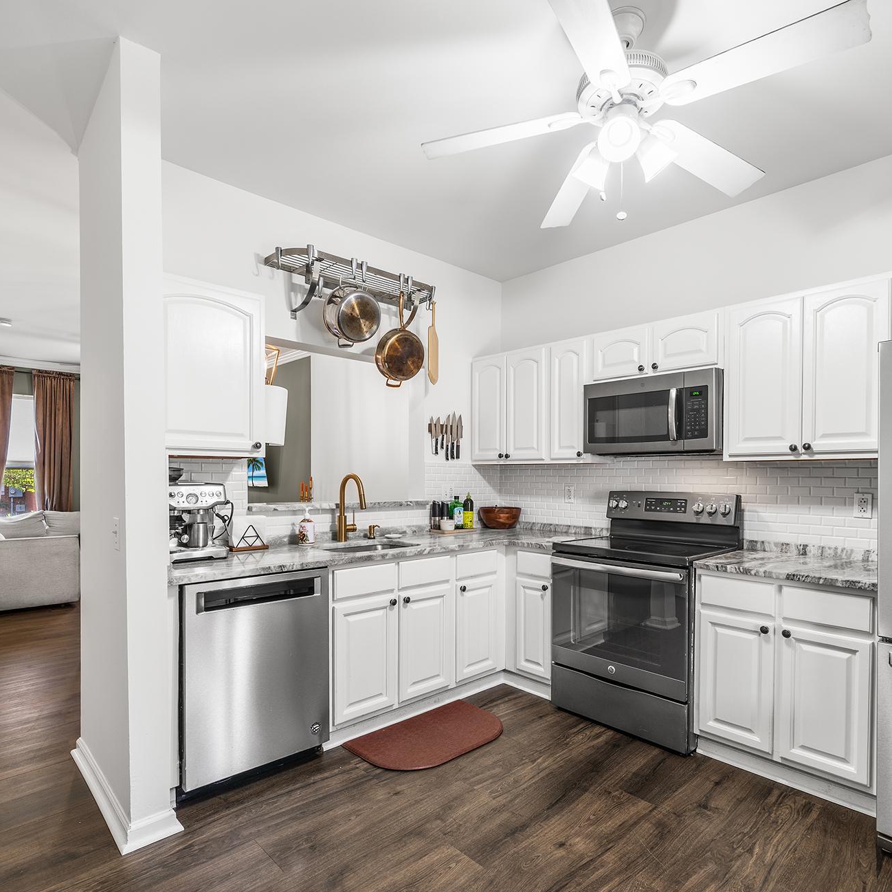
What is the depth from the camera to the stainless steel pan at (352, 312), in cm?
268.3
